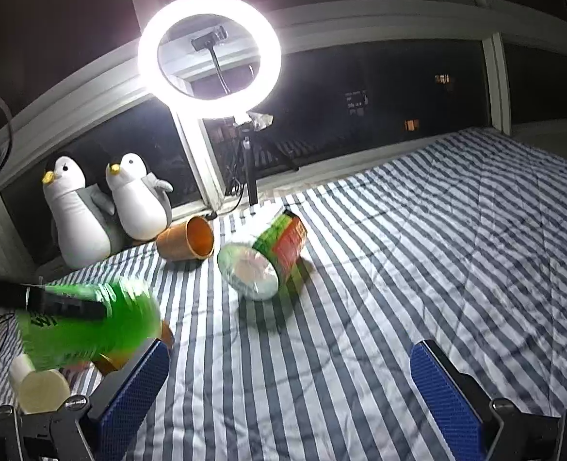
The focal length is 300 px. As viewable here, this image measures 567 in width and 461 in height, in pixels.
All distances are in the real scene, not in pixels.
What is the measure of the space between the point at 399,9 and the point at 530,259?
0.640 m

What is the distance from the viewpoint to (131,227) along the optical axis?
625mm

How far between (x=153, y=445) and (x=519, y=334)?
353 mm

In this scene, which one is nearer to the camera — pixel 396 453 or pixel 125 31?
pixel 396 453

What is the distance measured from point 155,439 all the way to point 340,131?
2.374 feet

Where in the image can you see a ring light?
(209,57)

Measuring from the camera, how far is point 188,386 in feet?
0.855

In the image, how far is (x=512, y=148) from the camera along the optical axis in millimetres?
471

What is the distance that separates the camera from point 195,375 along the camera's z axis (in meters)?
0.273

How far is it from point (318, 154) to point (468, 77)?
53.2cm

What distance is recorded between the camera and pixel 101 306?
18.1 centimetres

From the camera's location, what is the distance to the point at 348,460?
0.163 meters

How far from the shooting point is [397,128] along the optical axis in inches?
28.72

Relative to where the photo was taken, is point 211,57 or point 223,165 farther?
point 223,165

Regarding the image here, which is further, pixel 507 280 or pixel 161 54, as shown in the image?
pixel 161 54

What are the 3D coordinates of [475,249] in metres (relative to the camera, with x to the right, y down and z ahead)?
(0.238, 0.019, 0.317)

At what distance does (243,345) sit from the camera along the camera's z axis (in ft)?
0.973

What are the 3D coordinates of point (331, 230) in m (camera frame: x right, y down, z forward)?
(0.072, -0.001, 0.454)
